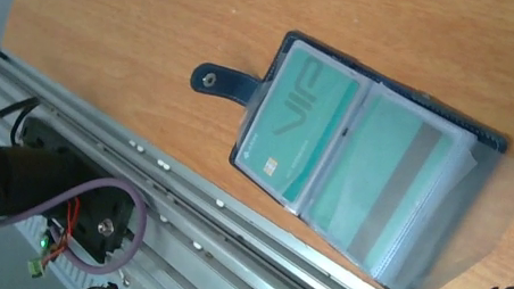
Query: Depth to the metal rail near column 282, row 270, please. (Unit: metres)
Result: about 0.315 metres
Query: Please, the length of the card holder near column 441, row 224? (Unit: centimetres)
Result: about 17.7 centimetres
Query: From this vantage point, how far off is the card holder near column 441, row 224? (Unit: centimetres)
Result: about 22.8 centimetres
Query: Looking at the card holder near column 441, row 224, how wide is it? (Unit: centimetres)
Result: about 10.2 centimetres
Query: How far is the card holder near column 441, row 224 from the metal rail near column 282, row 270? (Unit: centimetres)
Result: about 13.0 centimetres
